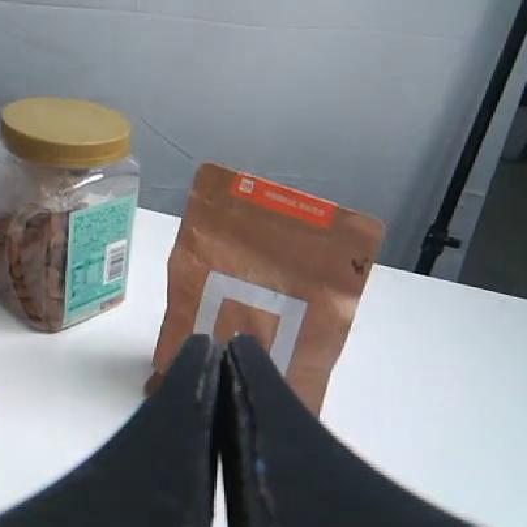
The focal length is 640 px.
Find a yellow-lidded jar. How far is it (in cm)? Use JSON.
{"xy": [61, 168], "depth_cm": 46.5}
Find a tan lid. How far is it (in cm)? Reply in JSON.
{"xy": [50, 131], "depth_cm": 46.7}
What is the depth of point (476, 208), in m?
0.931
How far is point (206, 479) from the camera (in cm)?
7.1
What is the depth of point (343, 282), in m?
0.413
